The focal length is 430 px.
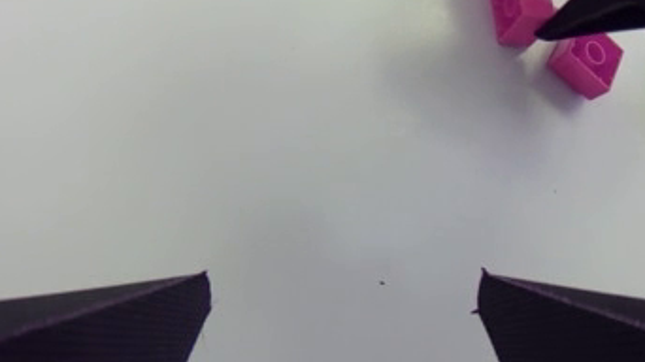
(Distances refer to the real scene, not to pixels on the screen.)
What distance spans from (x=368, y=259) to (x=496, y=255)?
0.062 m

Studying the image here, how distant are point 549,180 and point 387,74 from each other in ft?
0.318

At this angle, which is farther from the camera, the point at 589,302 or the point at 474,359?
the point at 474,359

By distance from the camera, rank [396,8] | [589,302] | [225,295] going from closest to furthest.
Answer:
[589,302] < [225,295] < [396,8]

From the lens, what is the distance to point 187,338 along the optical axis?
0.316 ft

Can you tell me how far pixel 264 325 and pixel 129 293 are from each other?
112mm

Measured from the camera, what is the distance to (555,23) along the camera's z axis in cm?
16.4

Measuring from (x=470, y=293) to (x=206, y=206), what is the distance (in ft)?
0.414

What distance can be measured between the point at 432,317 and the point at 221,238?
10.1 centimetres

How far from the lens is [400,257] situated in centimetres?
18.6

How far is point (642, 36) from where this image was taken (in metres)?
0.209

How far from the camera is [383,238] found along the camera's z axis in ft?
0.613

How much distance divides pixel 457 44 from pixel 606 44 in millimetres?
85

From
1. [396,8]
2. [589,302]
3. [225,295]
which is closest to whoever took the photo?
[589,302]

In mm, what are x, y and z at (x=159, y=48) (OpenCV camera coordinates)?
(-81, -65, 194)

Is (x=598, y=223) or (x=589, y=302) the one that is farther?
(x=598, y=223)

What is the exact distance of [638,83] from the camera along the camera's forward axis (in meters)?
0.204

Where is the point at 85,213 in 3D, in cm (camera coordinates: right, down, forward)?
(-11.3, 1.6, 18.3)

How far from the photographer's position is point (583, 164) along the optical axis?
196mm

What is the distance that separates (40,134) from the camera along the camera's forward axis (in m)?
0.186

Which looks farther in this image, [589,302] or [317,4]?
[317,4]

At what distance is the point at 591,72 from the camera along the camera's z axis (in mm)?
178

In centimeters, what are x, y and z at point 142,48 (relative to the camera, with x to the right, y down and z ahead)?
(-9.1, -6.6, 19.4)
